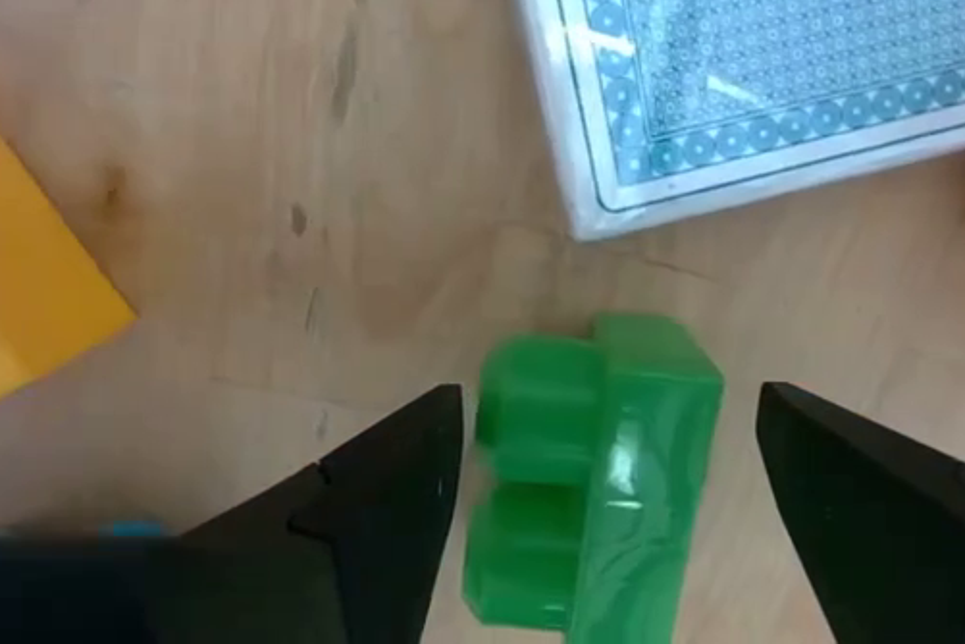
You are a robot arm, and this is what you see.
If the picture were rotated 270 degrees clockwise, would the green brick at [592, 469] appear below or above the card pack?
Below
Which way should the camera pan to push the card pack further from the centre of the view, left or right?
Left
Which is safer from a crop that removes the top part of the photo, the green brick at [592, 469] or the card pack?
The green brick
